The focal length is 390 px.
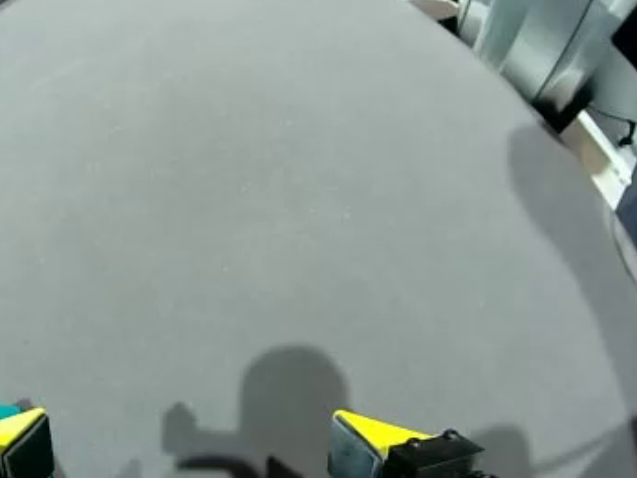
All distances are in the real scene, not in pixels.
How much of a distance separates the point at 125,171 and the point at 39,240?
0.096 metres

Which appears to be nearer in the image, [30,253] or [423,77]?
[30,253]

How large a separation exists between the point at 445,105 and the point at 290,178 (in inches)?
7.96

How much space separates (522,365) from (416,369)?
0.104m

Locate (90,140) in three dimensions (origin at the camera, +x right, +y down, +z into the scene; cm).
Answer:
(-20.6, -9.9, 30.9)

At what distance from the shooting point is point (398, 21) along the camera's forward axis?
447 millimetres

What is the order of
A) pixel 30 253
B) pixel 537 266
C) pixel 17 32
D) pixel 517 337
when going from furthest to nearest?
1. pixel 17 32
2. pixel 537 266
3. pixel 517 337
4. pixel 30 253

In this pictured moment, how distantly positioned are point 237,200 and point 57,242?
0.153 m

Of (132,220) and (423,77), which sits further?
(423,77)

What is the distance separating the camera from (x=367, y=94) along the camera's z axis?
37.3 centimetres

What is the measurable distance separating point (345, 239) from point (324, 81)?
0.174 metres

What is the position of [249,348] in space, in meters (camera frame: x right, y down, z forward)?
(-0.045, 0.075, 0.254)

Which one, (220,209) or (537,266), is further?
(537,266)

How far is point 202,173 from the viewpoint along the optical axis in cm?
30.7

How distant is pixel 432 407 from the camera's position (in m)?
0.257

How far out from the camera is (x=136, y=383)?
0.755 feet

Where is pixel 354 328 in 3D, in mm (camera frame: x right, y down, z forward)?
(27, 63, 272)

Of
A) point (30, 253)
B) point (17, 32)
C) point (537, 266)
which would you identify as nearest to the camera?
point (30, 253)

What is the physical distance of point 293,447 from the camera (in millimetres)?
231

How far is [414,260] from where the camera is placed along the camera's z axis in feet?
0.992

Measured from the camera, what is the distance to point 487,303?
11.74 inches

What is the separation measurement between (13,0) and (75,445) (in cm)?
71.0

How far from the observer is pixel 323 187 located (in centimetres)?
31.7
